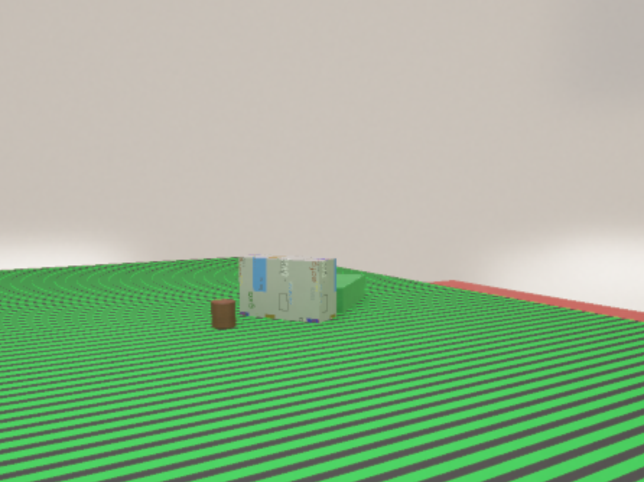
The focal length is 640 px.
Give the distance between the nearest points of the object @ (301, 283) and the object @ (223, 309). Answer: 56mm
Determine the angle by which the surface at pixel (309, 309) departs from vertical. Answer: 0°
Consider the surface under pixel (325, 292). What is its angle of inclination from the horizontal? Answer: 90°
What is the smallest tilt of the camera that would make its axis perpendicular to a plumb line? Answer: 4°
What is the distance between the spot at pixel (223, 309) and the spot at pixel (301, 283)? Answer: 106mm
